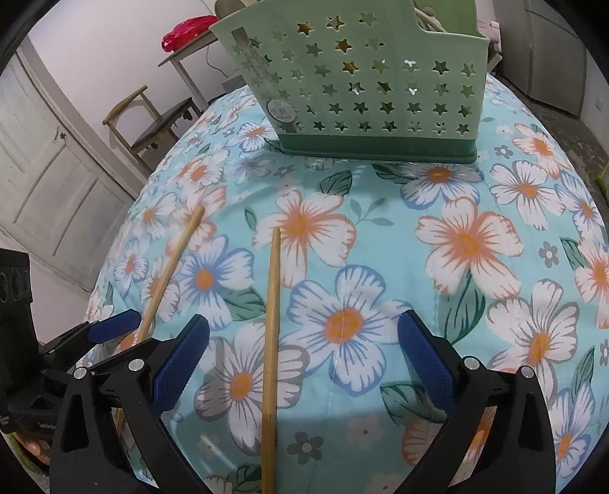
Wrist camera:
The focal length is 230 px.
How far away does the point at (356, 390) sit from the point where this was shot, in inches?
3.7 inches.
Okay, the point at (327, 130) versus the point at (473, 208): which one's closer to the camera?
The point at (473, 208).
Give the 3D distance separating the point at (327, 130) and the point at (284, 248). (Unit: inches)
4.0 inches.
Give the depth of the point at (239, 398) relative to the camera. (Unit: inches)
4.2 inches.
Depth reading at the point at (284, 248), in inches?
5.8 inches.
Which is closer to the camera if you compare the point at (147, 232) and the point at (476, 319)?
The point at (476, 319).
